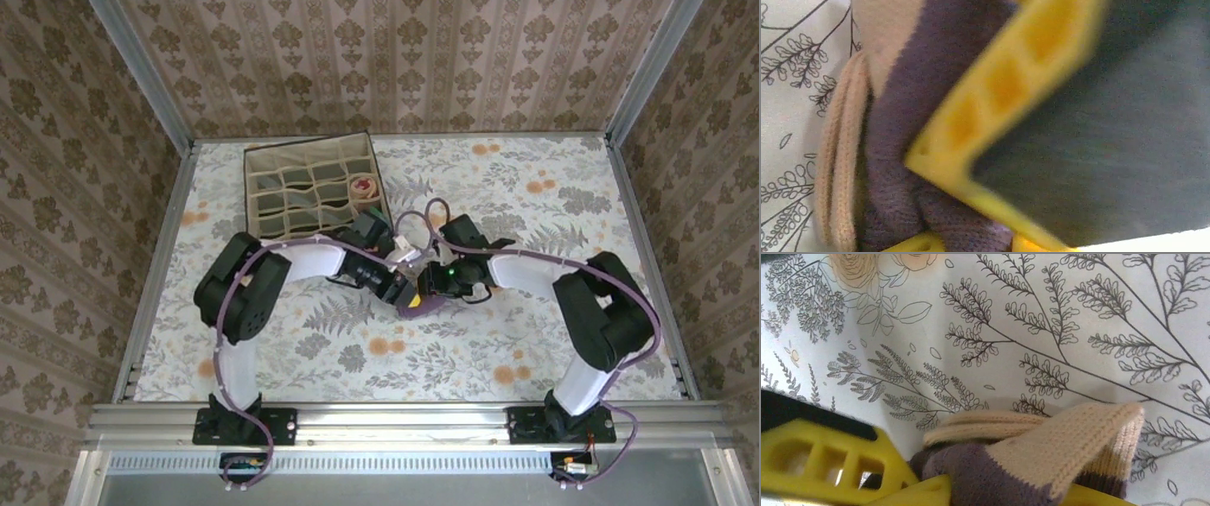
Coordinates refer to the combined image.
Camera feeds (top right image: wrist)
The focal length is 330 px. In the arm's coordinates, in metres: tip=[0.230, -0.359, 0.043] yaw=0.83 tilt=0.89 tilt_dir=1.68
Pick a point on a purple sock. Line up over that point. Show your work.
Purple sock: pixel (919, 83)
Spot straight below the gripper: (927, 234)
Offset right in the image ≈ -0.025 m
Offset up in the image ≈ 0.041 m
Image right, in the arm's axes = (cos(yaw), sin(yaw)) = (cos(0.83), sin(0.83)) = (0.675, 0.738)
Image up, in the arm's axes = (-sin(yaw), cos(yaw)) = (-0.738, 0.675)
Move = offset right × image right + offset up × image up = -0.025 × (0.675, 0.738) + 0.041 × (-0.738, 0.675) = (-0.047, 0.009) m
Goal = tip + move = (0.230, -0.359) + (-0.047, 0.009) = (0.183, -0.350) m
Length of the move = √((-0.047)² + 0.009²) = 0.048 m
Lined up already (within 0.02 m)? 0.048 ≥ 0.02, so no
